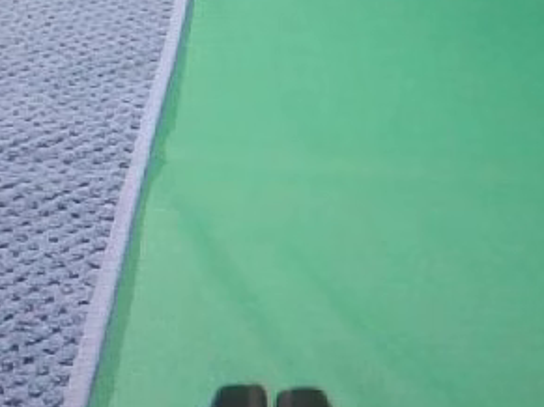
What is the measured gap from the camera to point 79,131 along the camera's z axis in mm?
401

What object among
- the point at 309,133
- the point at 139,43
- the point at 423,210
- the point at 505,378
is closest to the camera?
the point at 505,378

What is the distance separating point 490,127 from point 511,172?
0.036m

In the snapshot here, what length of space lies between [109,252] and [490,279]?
0.141 meters

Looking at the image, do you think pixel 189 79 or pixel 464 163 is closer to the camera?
pixel 464 163

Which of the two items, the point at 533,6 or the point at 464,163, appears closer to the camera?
the point at 464,163

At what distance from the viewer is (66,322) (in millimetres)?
313

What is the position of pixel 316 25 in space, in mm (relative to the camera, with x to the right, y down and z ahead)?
(24, -97, 497)

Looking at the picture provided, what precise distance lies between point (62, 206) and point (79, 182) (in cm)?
1.6

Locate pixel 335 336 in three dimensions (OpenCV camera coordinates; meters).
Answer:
(0.022, 0.045, 0.313)

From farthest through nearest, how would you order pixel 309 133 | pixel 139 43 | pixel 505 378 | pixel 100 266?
1. pixel 139 43
2. pixel 309 133
3. pixel 100 266
4. pixel 505 378

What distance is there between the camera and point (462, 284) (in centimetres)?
33.7

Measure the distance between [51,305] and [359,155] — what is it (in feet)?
0.495

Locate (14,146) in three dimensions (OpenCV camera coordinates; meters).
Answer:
(-0.109, -0.024, 0.391)

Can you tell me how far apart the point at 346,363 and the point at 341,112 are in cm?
15.6

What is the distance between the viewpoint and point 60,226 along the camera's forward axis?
13.81 inches

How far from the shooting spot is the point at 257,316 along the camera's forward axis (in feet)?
1.050

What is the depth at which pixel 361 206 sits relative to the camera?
371mm

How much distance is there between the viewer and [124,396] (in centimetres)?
29.0

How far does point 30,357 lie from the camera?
0.983 feet

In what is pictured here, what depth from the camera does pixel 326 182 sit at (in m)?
0.384

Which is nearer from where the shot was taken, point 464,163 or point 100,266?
point 100,266

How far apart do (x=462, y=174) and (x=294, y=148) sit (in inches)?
2.87
